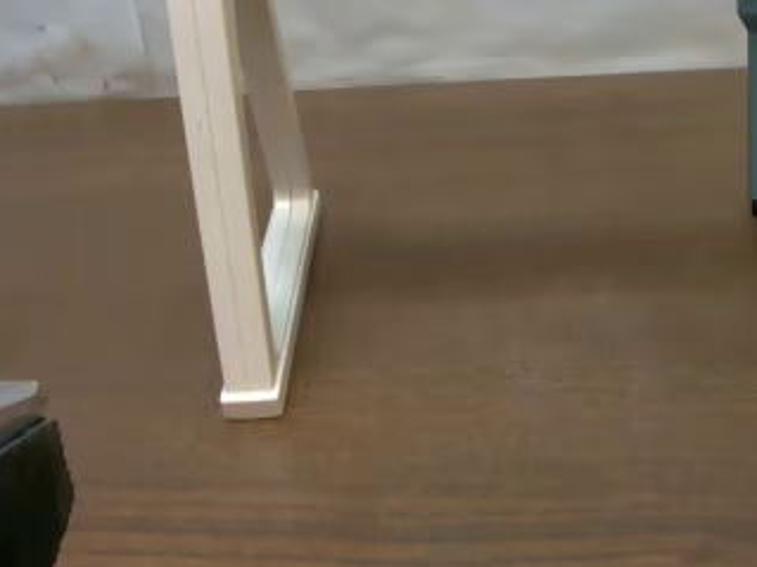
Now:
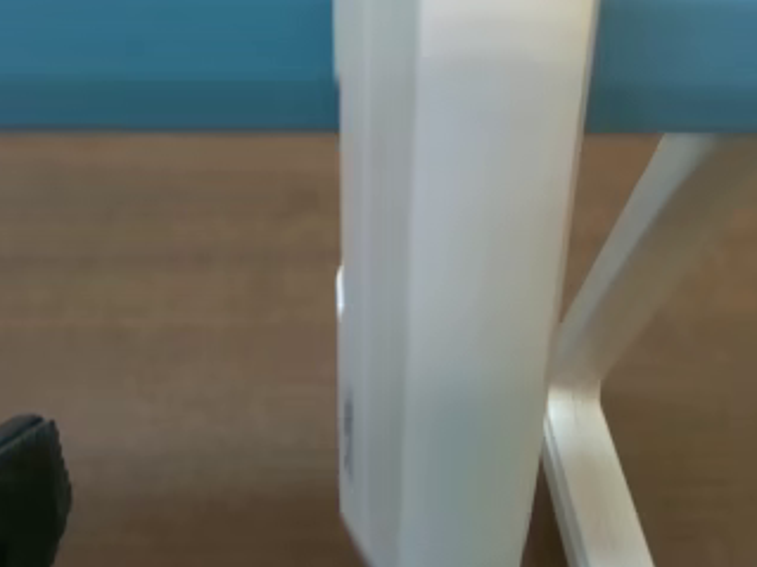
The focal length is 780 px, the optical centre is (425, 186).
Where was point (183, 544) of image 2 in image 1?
[544, 254]
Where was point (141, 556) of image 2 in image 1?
[519, 260]
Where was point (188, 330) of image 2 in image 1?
[508, 170]
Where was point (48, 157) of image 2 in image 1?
[379, 99]
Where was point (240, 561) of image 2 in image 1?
[582, 260]
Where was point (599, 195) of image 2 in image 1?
out of view
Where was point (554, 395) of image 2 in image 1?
out of view
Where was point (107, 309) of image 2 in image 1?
[451, 163]
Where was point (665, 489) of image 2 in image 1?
out of view
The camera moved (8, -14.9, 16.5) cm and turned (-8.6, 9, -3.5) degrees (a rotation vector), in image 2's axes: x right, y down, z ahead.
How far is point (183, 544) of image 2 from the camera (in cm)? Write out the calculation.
Match in image 1: (544, 254)
Lens distortion: small
Corrected for the turn = (544, 254) rotated by (8.6, -9, 3.5) degrees = (420, 140)
Shift in y = 140 - 544 = -404 px
Pixels from centre = 140 - 186 = -46 px
Depth = (focal length · move down - pixels from centre · move ahead) / shift = (780 · (-14.9) - (-46) · 16.5) / (-404) = (-11622 - (-759)) / (-404) = -10863 / (-404) = 26.9 cm
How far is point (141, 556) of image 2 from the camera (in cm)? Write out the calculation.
Match in image 1: (519, 260)
Lens distortion: small
Corrected for the turn = (519, 260) rotated by (8.6, -9, 3.5) degrees = (395, 144)
Shift in y = 144 - 556 = -412 px
Pixels from centre = 144 - 186 = -42 px
Depth = (focal length · move down - pixels from centre · move ahead) / shift = (780 · (-14.9) - (-42) · 16.5) / (-412) = (-11622 - (-693)) / (-412) = -10929 / (-412) = 26.5 cm
